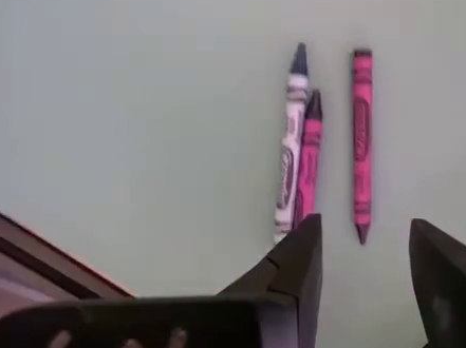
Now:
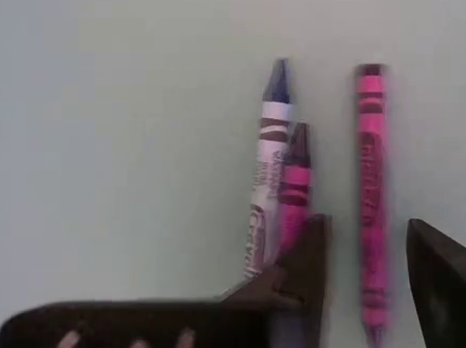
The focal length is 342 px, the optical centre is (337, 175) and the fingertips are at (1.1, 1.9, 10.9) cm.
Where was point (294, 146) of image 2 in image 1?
[311, 106]
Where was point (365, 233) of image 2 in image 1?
[357, 165]
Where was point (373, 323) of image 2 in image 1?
[360, 223]
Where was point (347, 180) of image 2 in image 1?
[345, 127]
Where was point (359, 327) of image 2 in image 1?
[351, 225]
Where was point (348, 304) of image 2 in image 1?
[342, 209]
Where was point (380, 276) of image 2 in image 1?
[366, 193]
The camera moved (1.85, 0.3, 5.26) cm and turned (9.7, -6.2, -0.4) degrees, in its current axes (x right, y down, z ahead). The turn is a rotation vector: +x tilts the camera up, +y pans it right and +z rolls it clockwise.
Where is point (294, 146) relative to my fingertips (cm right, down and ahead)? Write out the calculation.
Match in image 1: (311, 106)
Lens distortion: small
Corrected for the turn = (311, 106) rotated by (-9.7, 6.2, 0.4) degrees = (349, 165)
Parallax in x = 349 − 294 = 55 px
Pixels from centre = 349 − 337 = 12 px
Depth = (focal length × move right − pixels from centre × move ahead) ÷ parallax = (342 × 1.85 − 12 × 5.26) ÷ 55 = (632.7 − 63.12) ÷ 55 = 569.58 ÷ 55 = 10.4 cm
Right of the camera = (x − centre x) × depth ÷ focal length = (294 − 337) × 10.4 ÷ 342 = -1.3 cm
Down from the camera = (y − centre y) × depth ÷ focal length = (146 − 175) × 10.4 ÷ 342 = -0.9 cm
Offset = (right, down, depth) − fingertips = (-1.3, -0.9, 10.4) − (1.1, 1.9, 10.9) = (-2.4, -2.8, -0.5) cm
Would closing now pinch that exact spot? no
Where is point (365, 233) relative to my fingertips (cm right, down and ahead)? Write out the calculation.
Match in image 1: (357, 165)
Lens distortion: small
Corrected for the turn = (357, 165) rotated by (-9.7, 6.2, 0.4) degrees = (395, 224)
Parallax in x = 395 − 365 = 30 px
Pixels from centre = 395 − 337 = 58 px
Depth = (focal length × move right − pixels from centre × move ahead) ÷ parallax = (342 × 1.85 − 58 × 5.26) ÷ 30 = (632.7 − 305.08) ÷ 30 = 327.62 ÷ 30 = 10.9 cm
Right of the camera = (x − centre x) × depth ÷ focal length = (365 − 337) × 10.9 ÷ 342 = 0.9 cm
Down from the camera = (y − centre y) × depth ÷ focal length = (233 − 175) × 10.9 ÷ 342 = 1.8 cm
Offset = (right, down, depth) − fingertips = (0.9, 1.8, 10.9) − (1.1, 1.9, 10.9) = (-0.2, -0.1, 0.0) cm
Would closing now pinch that exact spot? yes
